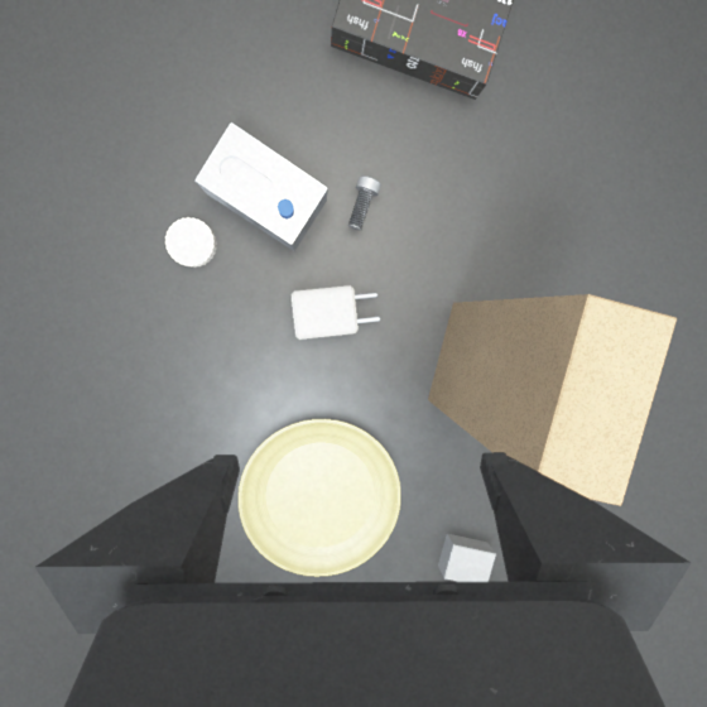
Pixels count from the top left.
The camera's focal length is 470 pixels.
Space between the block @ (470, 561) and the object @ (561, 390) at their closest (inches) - 4.3 in
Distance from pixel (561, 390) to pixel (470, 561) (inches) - 9.7 in
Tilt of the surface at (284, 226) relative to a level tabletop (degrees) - 1 deg
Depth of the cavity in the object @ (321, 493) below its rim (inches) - 0.3 in
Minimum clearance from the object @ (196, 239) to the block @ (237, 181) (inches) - 0.8 in
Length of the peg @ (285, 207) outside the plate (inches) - 0.5 in
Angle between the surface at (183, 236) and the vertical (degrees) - 90 deg
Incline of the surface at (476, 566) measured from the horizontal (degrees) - 0 deg
